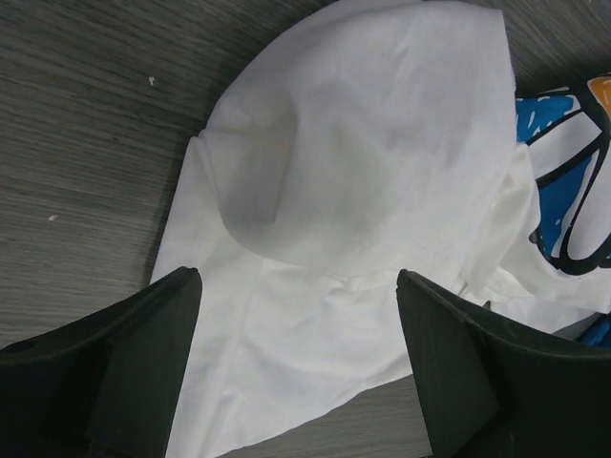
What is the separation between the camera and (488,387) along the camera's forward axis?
0.08m

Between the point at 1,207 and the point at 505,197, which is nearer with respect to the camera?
the point at 1,207

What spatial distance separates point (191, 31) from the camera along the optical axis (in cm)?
15.2

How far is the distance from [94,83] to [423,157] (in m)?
0.13

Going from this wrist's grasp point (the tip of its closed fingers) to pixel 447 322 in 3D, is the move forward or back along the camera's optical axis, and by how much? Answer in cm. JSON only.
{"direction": "back", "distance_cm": 5.0}

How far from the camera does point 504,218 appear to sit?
200 mm

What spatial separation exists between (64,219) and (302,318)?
0.483 feet

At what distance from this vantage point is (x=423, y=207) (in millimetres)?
167

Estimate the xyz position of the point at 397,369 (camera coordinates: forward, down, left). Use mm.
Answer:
(328, 122, -80)

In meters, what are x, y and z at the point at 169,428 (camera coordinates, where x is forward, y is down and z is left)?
(0.116, 0.062, 0.043)

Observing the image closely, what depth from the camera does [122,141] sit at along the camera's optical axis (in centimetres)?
15.9

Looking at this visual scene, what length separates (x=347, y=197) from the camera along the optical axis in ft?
0.50

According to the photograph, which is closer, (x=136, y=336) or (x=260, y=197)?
(x=136, y=336)

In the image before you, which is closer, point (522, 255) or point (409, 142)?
point (409, 142)

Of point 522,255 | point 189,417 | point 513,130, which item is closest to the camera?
point 513,130

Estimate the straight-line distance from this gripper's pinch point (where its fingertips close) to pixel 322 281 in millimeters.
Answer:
92

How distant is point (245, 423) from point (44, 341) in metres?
0.23

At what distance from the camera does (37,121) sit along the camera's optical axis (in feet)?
0.47

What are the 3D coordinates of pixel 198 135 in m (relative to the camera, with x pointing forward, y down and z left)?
(0.171, -0.044, 0.050)

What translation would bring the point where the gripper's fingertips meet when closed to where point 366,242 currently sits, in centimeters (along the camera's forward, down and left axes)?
(2.3, -1.3, -3.1)

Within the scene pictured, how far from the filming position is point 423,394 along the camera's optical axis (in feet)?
0.39

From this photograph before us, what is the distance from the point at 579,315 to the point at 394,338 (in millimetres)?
297

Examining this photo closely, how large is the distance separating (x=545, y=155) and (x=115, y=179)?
23.8cm

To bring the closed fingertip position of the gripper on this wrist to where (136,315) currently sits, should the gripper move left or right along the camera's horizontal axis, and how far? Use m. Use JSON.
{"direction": "left", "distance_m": 0.040}

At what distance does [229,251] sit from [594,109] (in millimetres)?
225

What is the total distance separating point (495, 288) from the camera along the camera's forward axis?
1.042ft

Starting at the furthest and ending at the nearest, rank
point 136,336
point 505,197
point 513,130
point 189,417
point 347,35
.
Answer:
point 189,417 > point 505,197 > point 513,130 > point 347,35 > point 136,336
